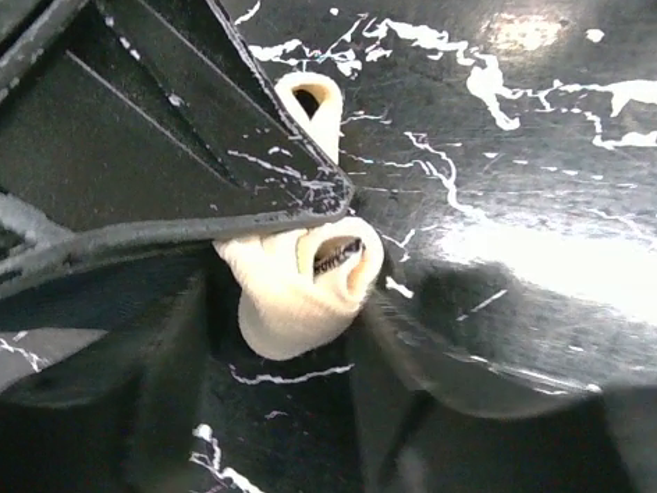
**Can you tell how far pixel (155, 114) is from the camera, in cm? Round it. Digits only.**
10

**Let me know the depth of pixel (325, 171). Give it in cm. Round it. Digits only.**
13

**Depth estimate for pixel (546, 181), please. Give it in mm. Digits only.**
149

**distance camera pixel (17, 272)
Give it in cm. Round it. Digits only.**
7

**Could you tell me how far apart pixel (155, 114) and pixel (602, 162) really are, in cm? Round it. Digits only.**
11

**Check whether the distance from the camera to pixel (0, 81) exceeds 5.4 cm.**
yes

